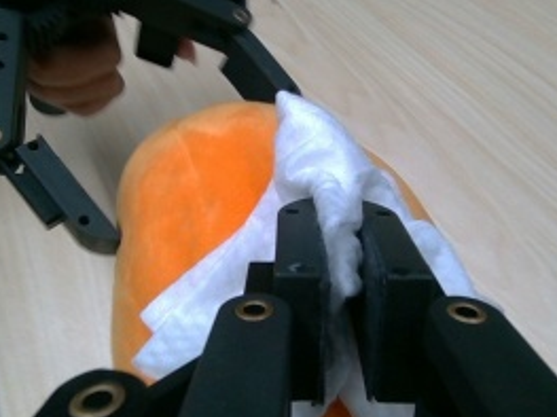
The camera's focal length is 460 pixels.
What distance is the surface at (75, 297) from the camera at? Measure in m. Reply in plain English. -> The z-distance from the camera to the surface at (75, 297) is 0.234 m.
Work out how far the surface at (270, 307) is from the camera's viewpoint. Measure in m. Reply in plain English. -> Seen from the camera, the surface at (270, 307) lies at a depth of 0.068 m.
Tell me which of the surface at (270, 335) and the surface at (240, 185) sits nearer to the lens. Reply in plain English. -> From the camera's viewpoint, the closer of the surface at (270, 335) and the surface at (240, 185) is the surface at (270, 335).
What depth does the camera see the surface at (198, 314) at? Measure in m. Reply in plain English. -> The depth of the surface at (198, 314) is 0.102 m.
